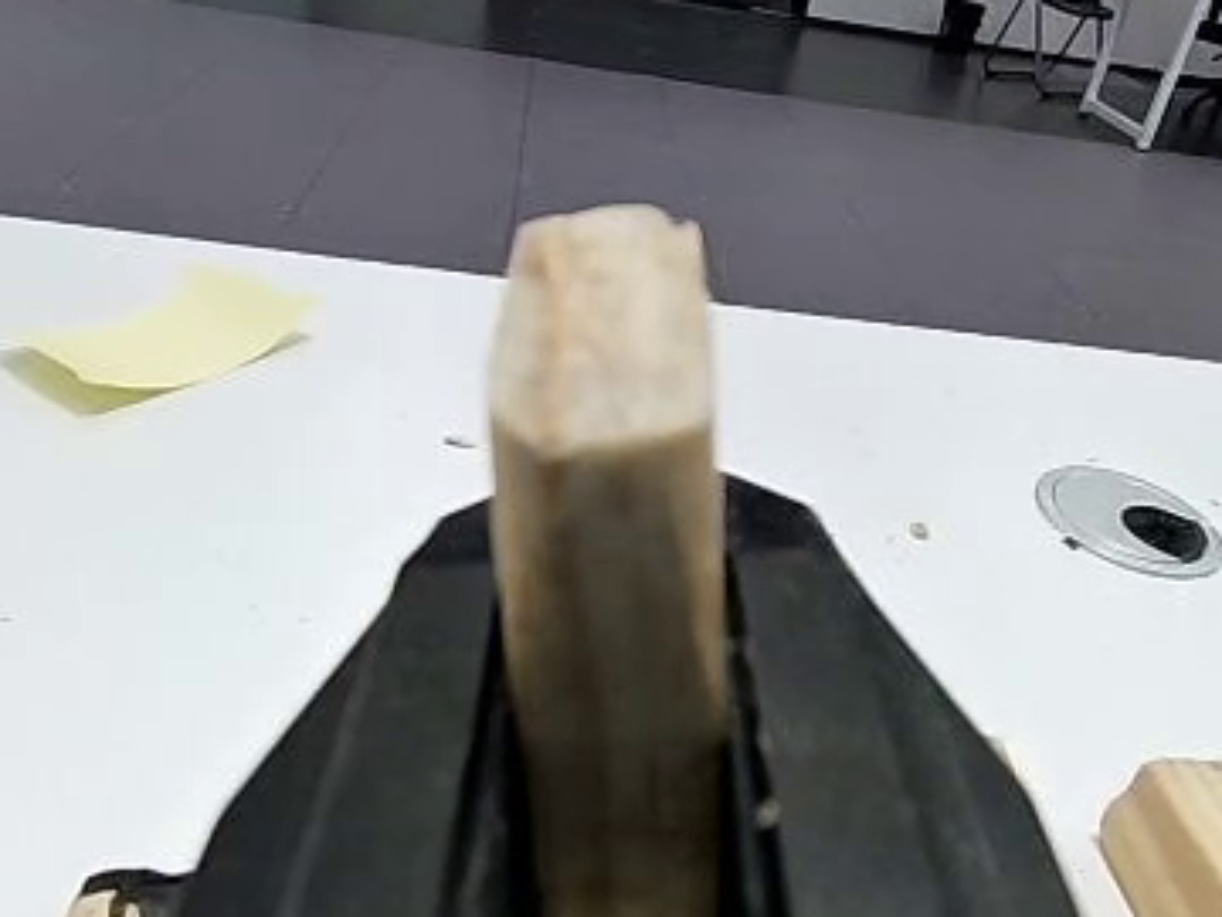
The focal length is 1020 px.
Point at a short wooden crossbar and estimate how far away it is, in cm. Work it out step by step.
Position in the image: (605, 646)
Opposite edges: (519, 736), (726, 727)
Span in pixels = √((726 − 519)² + (736 − 727)²) = 207 px
Real span ≈ 1.3 cm
Distance from the camera = focal length × real span ÷ span in pixels = 1020 × 1.3 ÷ 207 = 6.4 cm
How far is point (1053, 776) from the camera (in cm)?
24.4
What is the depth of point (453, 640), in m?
0.069
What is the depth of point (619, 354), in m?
0.062
